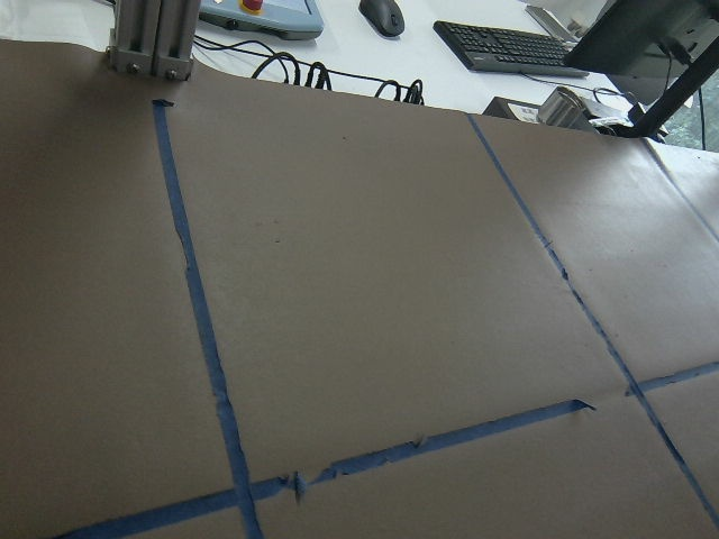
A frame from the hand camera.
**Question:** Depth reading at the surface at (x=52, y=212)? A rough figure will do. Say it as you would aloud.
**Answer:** fourteen inches

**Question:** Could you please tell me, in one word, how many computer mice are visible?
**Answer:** One

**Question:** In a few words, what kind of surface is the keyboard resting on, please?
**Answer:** A white tabletop

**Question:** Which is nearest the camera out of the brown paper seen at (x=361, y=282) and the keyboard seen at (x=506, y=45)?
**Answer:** the brown paper

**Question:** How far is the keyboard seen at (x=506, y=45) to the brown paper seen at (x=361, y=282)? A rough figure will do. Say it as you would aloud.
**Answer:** thirty-six inches

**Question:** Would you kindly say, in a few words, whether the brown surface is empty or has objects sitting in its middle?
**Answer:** Empty, apart from tape

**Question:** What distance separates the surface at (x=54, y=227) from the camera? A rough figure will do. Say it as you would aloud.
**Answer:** fourteen inches

